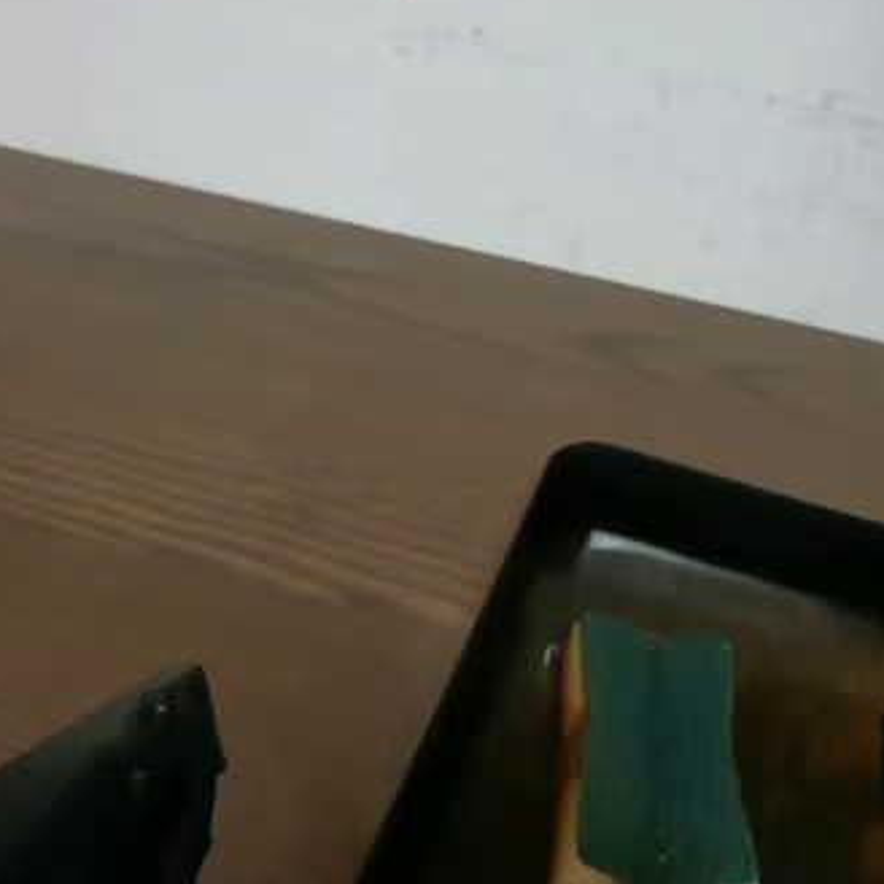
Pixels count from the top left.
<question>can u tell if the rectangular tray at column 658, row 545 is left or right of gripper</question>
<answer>Confirmed: right.</answer>
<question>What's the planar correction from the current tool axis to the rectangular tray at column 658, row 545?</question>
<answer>You'd move 4.4 cm right and 14.7 cm down.</answer>
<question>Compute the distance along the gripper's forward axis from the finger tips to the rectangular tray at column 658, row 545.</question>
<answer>23.7 cm from the fingertips.</answer>
